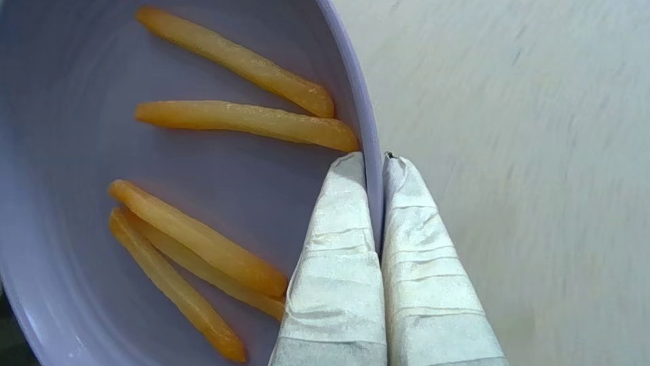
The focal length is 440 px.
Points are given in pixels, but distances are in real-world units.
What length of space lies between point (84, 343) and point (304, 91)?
14.3cm

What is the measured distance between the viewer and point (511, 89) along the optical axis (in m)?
0.28

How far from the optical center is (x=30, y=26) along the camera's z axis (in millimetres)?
181

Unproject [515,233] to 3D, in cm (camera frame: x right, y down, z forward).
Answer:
(12.0, 3.2, 27.3)

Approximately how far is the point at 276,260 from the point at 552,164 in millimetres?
196

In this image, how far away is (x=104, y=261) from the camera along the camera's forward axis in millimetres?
194

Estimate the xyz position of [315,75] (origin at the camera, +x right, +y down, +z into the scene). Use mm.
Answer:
(-3, -38, 156)

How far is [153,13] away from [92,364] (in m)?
0.15

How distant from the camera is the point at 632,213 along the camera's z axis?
0.26 m

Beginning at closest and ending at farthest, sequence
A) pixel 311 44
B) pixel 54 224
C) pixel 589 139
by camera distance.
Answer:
pixel 311 44 → pixel 54 224 → pixel 589 139

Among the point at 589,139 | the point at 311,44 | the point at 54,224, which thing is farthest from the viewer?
the point at 589,139

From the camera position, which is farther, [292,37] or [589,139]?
[589,139]

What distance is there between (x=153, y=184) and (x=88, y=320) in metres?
0.07

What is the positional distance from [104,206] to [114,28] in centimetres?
7.7

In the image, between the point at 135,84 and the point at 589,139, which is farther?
the point at 589,139

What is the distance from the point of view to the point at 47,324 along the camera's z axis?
0.18 meters

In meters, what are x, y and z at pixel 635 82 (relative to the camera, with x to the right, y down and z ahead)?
(0.187, -0.061, 0.261)

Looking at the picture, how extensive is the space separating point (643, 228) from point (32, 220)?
326 millimetres

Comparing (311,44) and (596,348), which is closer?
(311,44)

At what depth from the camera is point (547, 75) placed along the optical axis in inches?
10.91

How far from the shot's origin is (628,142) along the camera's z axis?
259mm

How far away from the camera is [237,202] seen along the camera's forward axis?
0.568ft

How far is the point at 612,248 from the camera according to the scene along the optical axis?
257 millimetres
